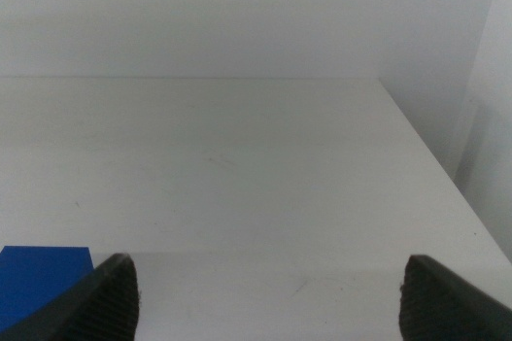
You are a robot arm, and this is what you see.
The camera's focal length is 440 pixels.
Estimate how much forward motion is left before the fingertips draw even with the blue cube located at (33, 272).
11.2 cm
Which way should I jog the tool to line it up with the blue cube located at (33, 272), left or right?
left
